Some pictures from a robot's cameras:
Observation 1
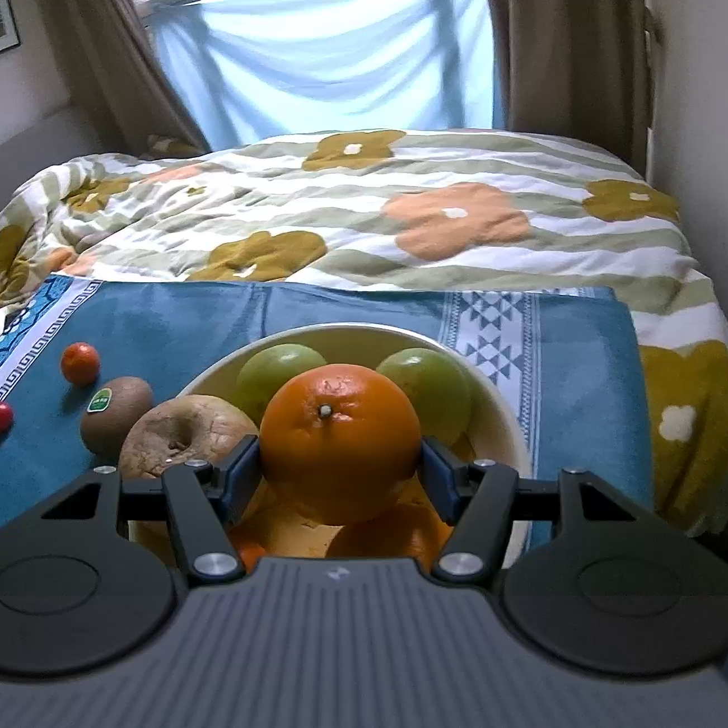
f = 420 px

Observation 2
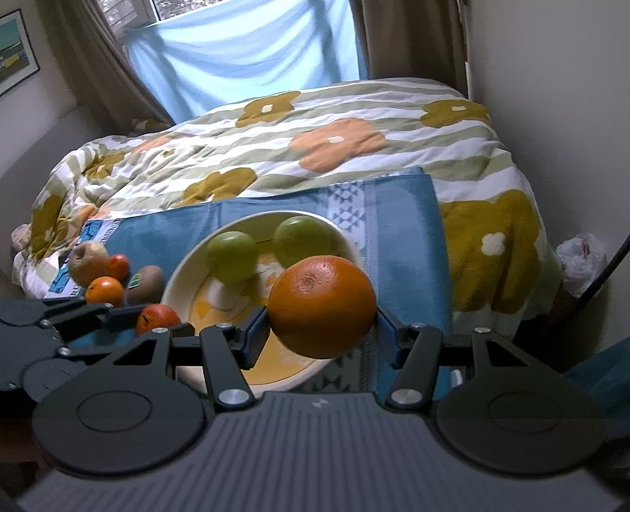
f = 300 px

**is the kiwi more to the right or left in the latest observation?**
Left

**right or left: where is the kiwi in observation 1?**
Left

